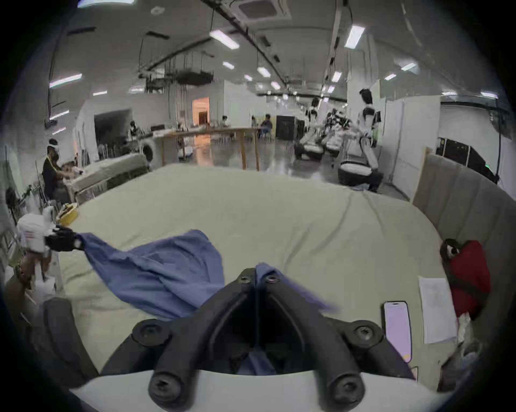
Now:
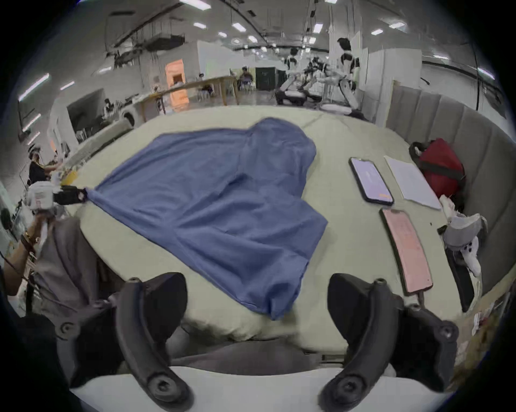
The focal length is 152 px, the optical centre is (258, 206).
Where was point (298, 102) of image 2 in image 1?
[316, 157]
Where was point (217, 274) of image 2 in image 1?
out of view
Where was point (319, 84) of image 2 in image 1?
[337, 138]
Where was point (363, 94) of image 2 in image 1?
[381, 148]
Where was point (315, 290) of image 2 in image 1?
out of view
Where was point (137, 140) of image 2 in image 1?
[141, 201]
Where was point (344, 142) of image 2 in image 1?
[379, 263]
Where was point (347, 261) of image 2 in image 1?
out of view
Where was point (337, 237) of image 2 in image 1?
out of view
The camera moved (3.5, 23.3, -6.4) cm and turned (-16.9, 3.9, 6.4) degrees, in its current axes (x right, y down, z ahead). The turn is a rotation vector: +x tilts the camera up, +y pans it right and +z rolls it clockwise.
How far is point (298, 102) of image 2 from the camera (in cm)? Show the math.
Match in image 1: (316, 157)
Lens distortion: too large to triangulate
Depth ≈ 298.2 cm
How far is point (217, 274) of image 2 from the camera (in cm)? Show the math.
Match in image 1: out of view, so can't triangulate
Depth ≈ 16.2 cm
